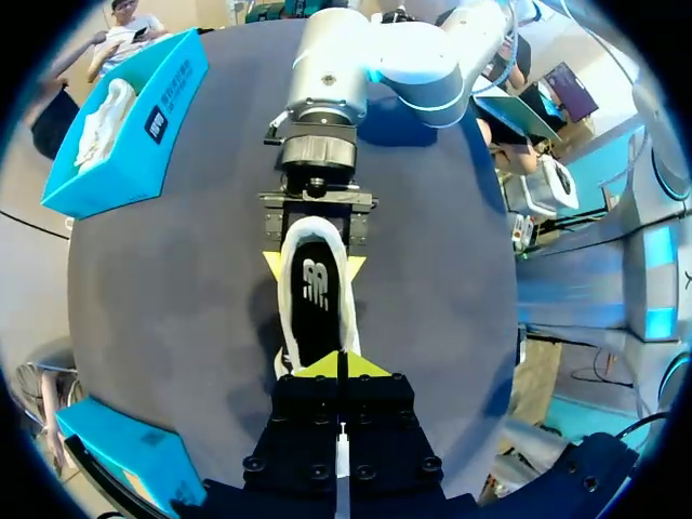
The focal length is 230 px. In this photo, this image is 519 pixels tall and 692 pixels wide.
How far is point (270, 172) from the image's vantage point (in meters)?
0.311

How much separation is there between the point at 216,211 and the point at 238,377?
9.49 inches

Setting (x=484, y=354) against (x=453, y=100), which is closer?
(x=453, y=100)

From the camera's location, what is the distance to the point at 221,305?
10.95 inches

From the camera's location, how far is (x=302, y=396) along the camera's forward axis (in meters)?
0.078

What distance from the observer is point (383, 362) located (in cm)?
30.1

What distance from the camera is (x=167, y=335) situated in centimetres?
25.6

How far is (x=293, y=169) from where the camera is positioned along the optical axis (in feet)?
0.578

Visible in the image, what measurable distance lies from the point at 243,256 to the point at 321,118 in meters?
0.202

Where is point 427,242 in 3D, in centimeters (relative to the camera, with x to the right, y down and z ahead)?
(12.8, -3.3, 33.4)

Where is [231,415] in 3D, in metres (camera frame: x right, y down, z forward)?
(-0.167, 0.225, 0.256)

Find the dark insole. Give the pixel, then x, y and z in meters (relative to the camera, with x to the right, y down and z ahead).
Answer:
(313, 287), at (-0.036, 0.026, 0.265)

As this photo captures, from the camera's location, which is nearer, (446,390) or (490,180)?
(446,390)

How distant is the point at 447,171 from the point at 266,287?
1.169 feet

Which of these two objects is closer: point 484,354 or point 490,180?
point 484,354

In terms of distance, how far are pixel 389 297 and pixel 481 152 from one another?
1.225 ft

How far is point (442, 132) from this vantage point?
37.2 centimetres

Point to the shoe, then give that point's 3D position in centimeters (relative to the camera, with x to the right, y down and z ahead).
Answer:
(313, 323), at (-3.6, 6.9, 26.1)

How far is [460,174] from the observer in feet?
1.190
